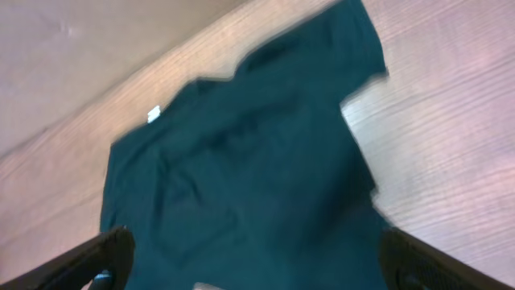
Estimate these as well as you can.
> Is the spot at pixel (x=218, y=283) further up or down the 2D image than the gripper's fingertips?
down
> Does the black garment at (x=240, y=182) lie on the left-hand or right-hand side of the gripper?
left
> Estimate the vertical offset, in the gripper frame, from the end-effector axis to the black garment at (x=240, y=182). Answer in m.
0.152 metres down
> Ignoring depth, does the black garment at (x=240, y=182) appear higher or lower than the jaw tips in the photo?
higher
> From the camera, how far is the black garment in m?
0.406 metres
